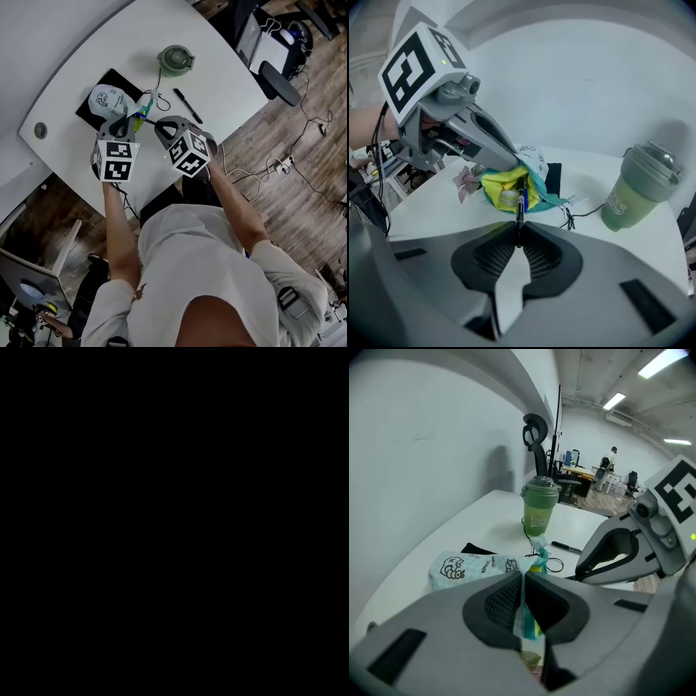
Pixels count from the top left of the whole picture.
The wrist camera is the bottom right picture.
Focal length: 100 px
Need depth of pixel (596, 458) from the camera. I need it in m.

3.269 meters, roughly.

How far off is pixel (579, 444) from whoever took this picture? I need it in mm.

Approximately 3224 millimeters.

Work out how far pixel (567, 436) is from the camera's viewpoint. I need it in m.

Its depth is about 3.229 meters.

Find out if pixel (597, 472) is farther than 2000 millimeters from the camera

Yes.

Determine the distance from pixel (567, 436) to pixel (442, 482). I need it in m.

The distance is about 4.923 meters.

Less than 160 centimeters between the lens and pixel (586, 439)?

No.

